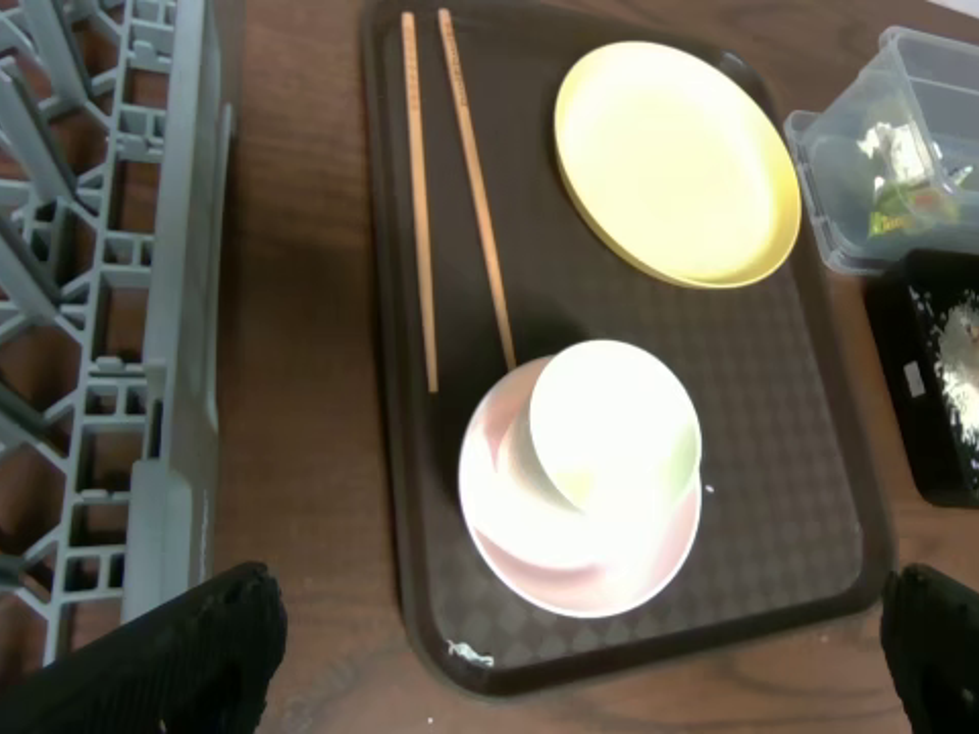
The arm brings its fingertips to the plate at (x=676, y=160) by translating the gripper 0.066 m right, 0.002 m up and 0.397 m forward.
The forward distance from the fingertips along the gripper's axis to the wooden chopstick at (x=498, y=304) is 0.270 m.
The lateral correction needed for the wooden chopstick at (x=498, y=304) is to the left.
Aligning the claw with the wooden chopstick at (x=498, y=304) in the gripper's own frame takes 0.044 m left and 0.056 m down.
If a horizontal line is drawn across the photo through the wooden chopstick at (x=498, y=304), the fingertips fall below it.
